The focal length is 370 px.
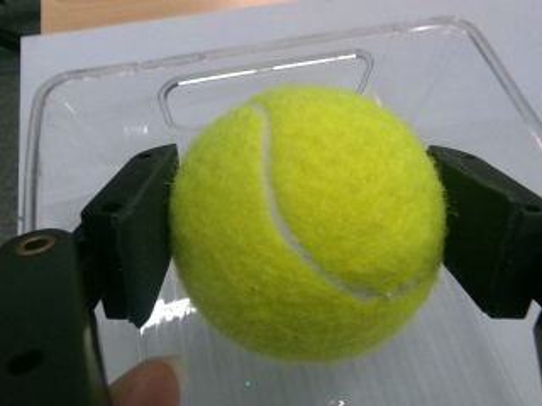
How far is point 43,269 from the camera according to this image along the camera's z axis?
0.220 feet

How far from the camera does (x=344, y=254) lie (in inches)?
2.93

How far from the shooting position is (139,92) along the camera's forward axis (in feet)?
0.46

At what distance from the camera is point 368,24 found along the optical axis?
0.806ft

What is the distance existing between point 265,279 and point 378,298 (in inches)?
0.97

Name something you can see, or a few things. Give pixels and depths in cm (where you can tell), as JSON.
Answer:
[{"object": "clear plastic tray", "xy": [512, 93]}, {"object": "yellow tennis ball", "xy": [309, 222], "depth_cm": 7.4}]

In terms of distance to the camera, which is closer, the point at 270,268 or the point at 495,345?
the point at 270,268

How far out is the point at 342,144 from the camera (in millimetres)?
79

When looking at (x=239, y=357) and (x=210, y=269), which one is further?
(x=239, y=357)

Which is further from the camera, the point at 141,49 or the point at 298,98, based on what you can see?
the point at 141,49

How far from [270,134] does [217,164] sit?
1.4 cm

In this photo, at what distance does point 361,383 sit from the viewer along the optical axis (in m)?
0.15

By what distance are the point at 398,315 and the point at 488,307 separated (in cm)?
2.1

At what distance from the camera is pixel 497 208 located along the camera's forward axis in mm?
79

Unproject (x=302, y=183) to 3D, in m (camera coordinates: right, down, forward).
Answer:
(0.006, -0.004, 0.075)

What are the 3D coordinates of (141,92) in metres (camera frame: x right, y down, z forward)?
(-0.050, -0.043, 0.142)

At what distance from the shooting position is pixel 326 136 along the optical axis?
8.0 cm

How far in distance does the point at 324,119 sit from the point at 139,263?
0.05m
